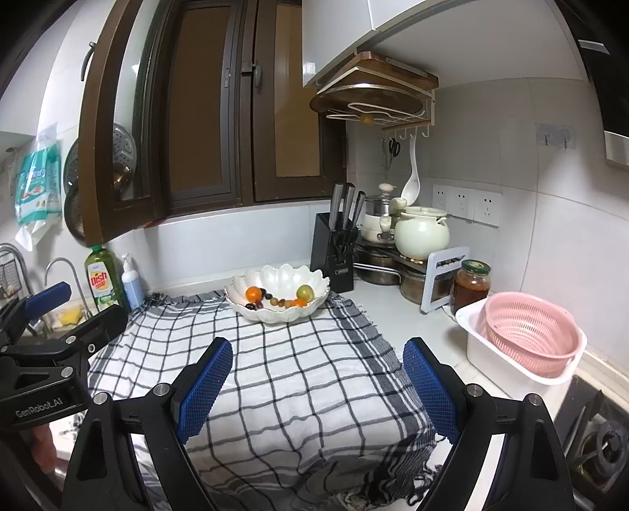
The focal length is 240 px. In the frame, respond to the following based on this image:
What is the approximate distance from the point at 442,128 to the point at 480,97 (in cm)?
17.9

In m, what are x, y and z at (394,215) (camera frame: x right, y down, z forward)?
(0.234, -0.169, 0.705)

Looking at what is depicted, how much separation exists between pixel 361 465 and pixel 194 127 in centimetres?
101.5

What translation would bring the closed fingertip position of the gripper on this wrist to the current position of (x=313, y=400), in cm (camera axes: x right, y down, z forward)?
(-0.8, 17.8, 23.0)

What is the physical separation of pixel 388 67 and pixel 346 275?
587 millimetres

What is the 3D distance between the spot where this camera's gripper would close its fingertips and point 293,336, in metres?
0.422

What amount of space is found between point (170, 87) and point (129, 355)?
0.891 meters

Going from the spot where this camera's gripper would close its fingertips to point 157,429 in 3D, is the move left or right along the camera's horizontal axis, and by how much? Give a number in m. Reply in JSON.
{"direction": "left", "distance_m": 0.053}

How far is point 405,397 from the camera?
13.80 inches

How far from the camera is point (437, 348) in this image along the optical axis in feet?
1.528

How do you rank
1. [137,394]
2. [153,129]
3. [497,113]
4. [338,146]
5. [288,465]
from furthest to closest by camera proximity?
[338,146]
[153,129]
[497,113]
[137,394]
[288,465]

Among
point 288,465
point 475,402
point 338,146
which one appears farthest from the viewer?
point 338,146

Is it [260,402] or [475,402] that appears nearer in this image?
[475,402]

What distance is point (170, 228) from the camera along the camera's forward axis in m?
0.637

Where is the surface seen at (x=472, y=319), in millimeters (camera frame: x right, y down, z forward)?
(319, 101, 422)

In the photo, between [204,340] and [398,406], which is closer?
[398,406]

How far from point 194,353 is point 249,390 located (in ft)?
0.577

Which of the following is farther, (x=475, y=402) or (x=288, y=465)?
(x=288, y=465)

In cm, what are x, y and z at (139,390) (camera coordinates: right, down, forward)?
(-34.7, 23.5, 33.3)

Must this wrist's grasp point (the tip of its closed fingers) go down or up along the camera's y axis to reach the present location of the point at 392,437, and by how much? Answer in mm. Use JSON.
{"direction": "down", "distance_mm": 206}

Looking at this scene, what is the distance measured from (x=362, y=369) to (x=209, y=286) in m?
0.549

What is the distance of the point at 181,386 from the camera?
74 millimetres

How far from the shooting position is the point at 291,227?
2.631 ft

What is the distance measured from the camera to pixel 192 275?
2.349 ft

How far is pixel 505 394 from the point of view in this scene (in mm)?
304

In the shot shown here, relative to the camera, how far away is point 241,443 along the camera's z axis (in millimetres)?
274

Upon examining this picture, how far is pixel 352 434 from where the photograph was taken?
11.41 inches
